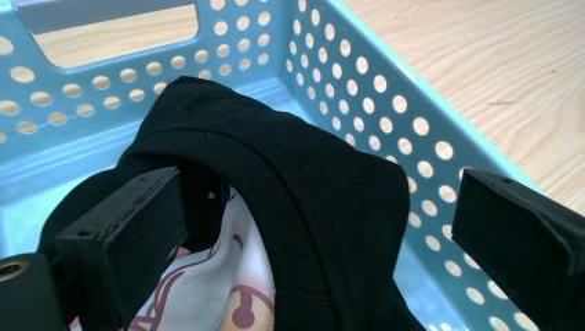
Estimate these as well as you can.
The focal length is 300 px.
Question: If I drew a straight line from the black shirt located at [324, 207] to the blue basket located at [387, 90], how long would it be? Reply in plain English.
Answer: The distance from the black shirt located at [324, 207] to the blue basket located at [387, 90] is 8.7 cm.

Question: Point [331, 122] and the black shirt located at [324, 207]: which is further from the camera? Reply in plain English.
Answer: Between point [331, 122] and the black shirt located at [324, 207], the greater distance from the camera belongs to point [331, 122].

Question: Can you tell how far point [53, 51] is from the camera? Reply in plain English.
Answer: Point [53, 51] has a depth from the camera of 23.2 cm.

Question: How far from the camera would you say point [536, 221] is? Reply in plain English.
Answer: The depth of point [536, 221] is 6.7 cm.

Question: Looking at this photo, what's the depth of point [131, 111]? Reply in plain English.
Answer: Point [131, 111] sits 19.5 cm from the camera.

